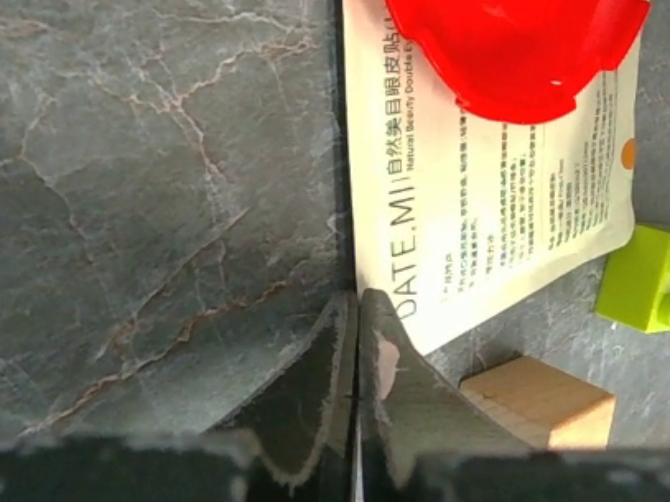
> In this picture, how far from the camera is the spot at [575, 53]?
About 0.153 m.
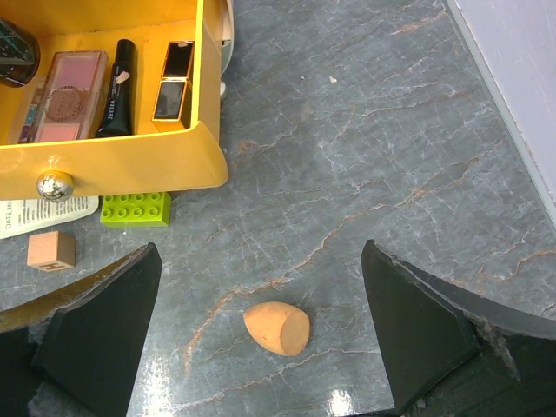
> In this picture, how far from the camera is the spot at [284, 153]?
About 0.391 m.
